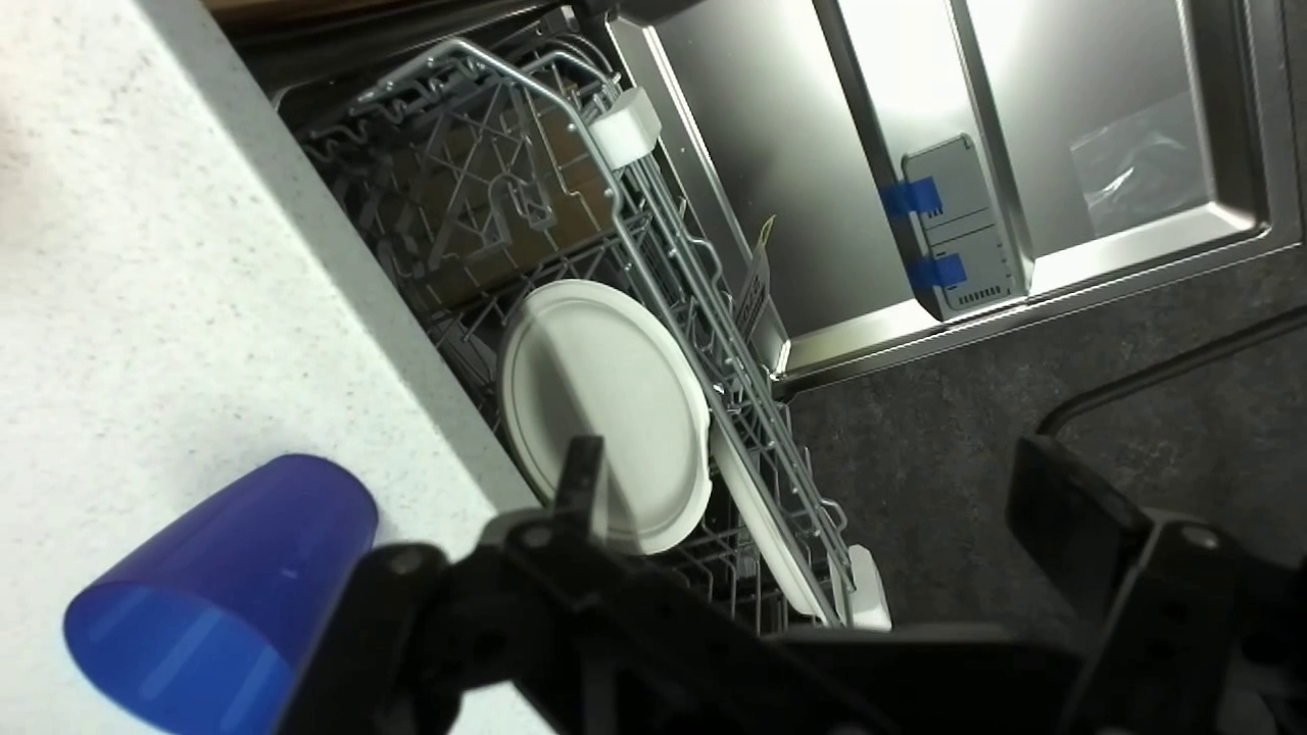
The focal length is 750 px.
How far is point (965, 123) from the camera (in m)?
0.81
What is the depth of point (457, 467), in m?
0.28
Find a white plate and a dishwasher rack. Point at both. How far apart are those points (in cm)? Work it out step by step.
White plate: at (596, 376), depth ≈ 46.7 cm
Dishwasher rack: at (487, 202), depth ≈ 39.7 cm
Offset across the image ≈ 10.6 cm
Depth offset = 46.7 - 39.7 = 7.0 cm
Straight-line distance = √(offset across the image² + depth offset²) = √(10.6² + 7.0²) = 12.7 cm
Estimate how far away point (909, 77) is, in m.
0.79
